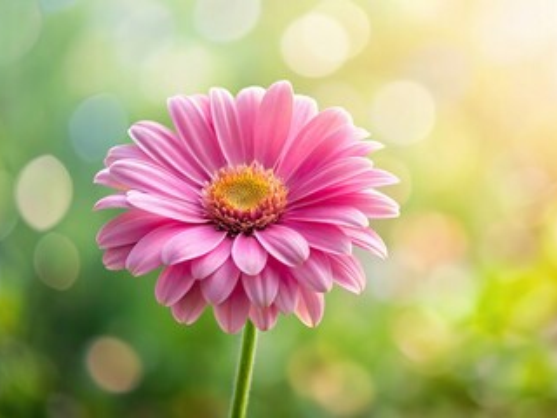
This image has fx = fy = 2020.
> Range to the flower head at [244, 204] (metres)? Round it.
That's 0.68m.
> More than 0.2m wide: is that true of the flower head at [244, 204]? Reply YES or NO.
NO
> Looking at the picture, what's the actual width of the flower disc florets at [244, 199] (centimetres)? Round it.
3cm
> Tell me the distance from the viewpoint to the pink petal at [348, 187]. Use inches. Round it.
Its depth is about 26in.
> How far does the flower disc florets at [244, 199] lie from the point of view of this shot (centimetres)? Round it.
It's roughly 68cm from the lens.
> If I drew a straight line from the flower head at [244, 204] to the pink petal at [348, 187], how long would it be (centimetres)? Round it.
roughly 4cm
